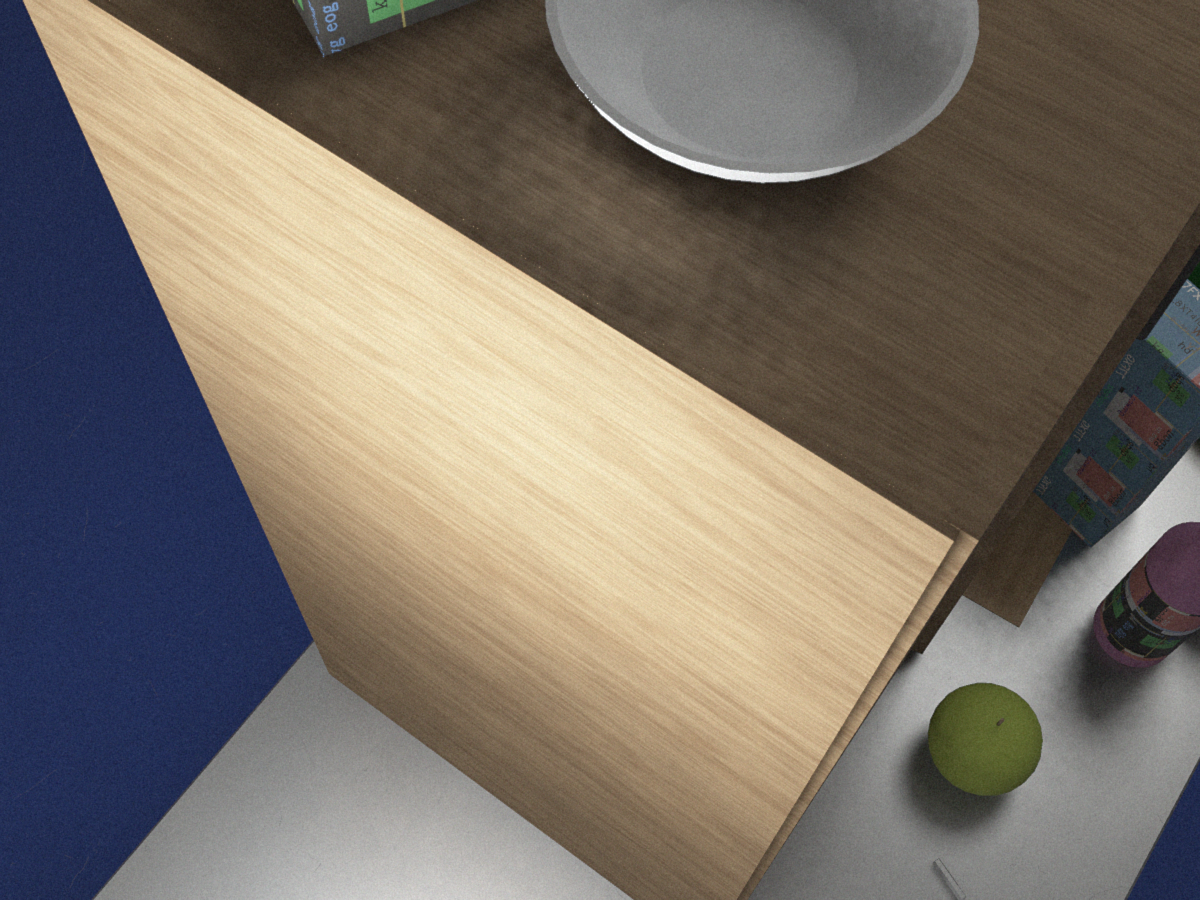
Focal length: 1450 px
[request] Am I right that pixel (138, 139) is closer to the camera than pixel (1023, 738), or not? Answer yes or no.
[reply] yes
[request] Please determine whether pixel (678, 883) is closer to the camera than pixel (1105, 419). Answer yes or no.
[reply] yes
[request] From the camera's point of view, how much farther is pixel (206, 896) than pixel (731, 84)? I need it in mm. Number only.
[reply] 570
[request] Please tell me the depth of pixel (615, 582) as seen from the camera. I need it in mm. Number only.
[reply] 526
